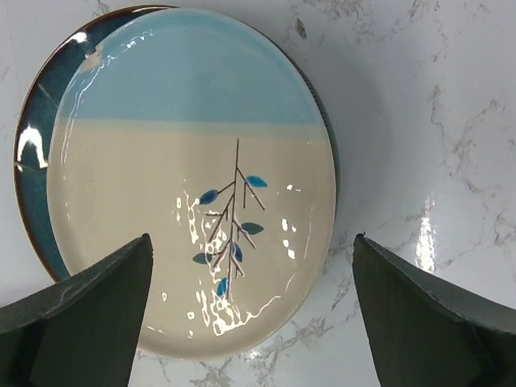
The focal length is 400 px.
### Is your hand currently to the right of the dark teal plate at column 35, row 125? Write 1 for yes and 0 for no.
1

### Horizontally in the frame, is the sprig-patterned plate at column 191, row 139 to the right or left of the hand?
left

